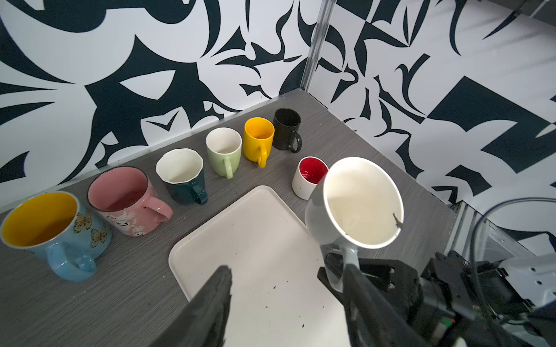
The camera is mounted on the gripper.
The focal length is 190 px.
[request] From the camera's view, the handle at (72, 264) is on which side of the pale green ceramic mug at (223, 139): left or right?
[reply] left
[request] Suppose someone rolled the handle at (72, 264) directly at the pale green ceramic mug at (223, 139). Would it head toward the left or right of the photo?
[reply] right
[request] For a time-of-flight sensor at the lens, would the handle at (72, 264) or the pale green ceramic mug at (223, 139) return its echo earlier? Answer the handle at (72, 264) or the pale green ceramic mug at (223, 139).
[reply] the handle
